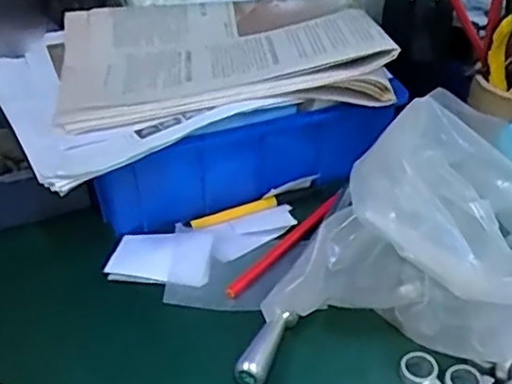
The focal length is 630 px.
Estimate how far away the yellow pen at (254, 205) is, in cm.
57.3
